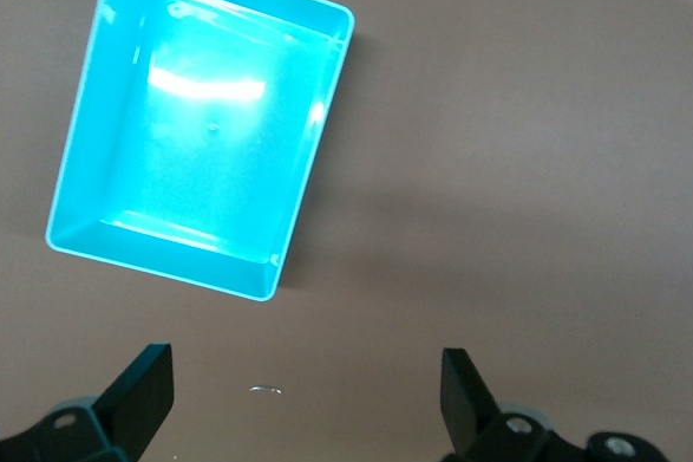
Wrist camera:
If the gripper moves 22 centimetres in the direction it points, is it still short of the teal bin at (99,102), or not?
Yes

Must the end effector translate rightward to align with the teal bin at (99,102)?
No

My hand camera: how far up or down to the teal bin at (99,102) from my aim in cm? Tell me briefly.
13.9 centimetres up in the tool frame.

